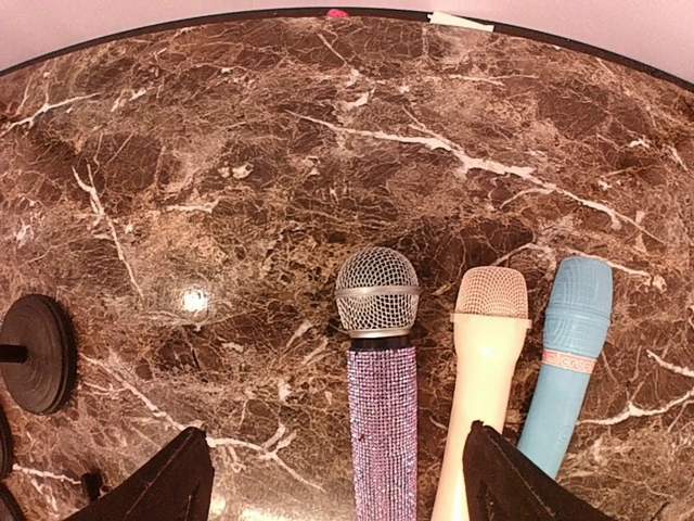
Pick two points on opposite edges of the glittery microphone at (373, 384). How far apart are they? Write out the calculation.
True size ≈ 3.8 cm
Edge pixels: (349, 384), (415, 384)
Apparent size = 415 − 349 = 66 px
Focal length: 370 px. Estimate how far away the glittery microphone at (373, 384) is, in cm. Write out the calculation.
Distance from the camera = focal length × true size ÷ apparent size = 370 × 3.8 ÷ 66 = 21.3 cm
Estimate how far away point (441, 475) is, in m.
0.198
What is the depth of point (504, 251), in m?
0.241
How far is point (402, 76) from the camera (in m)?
0.276
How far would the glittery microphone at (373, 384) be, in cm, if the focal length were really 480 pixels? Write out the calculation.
Distance from the camera = focal length × true size ÷ apparent size = 480 × 3.8 ÷ 66 = 27.6 cm
